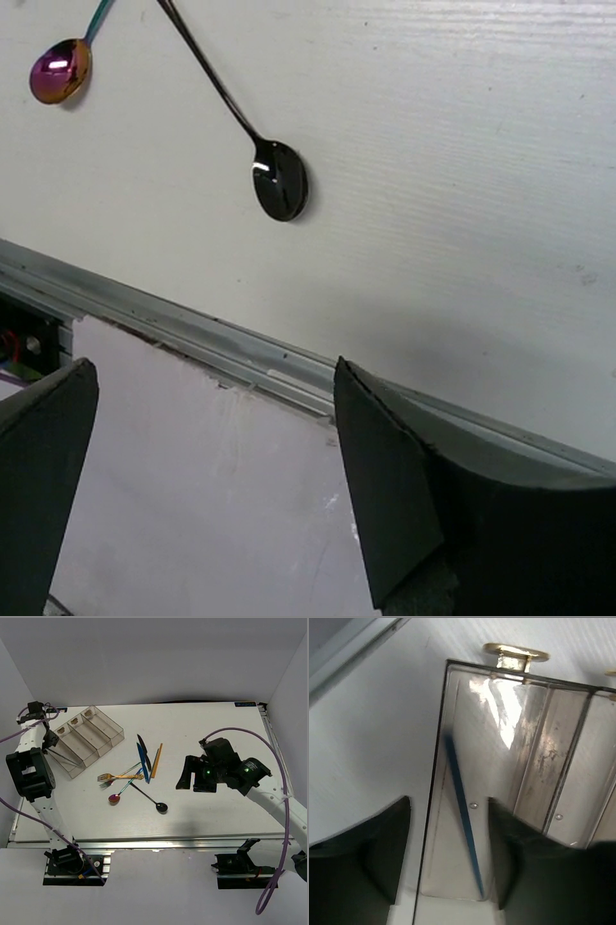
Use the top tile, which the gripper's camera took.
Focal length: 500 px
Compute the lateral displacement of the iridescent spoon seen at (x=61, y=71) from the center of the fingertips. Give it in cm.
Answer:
Should be 12.4 cm left.
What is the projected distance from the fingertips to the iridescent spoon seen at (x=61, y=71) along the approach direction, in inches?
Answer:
Still 11.3 in.
